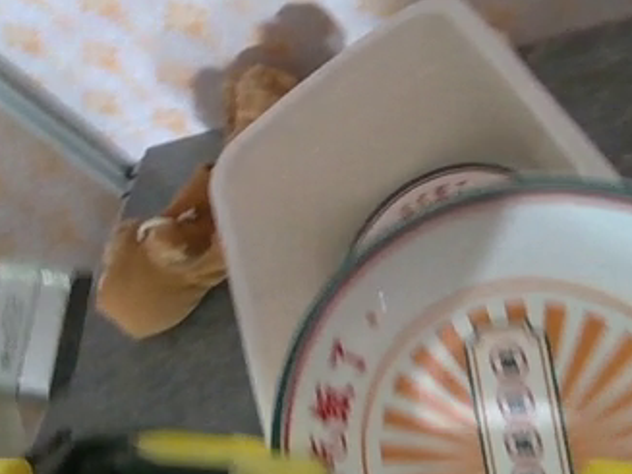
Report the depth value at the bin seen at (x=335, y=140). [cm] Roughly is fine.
about 60 centimetres

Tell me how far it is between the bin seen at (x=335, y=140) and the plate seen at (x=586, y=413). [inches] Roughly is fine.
about 15 inches

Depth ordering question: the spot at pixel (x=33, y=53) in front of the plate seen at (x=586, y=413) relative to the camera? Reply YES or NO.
NO

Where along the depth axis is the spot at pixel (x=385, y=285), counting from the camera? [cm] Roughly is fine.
about 25 centimetres

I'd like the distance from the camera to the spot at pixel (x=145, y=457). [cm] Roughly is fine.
about 24 centimetres

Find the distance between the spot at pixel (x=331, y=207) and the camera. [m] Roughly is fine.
about 0.64 metres

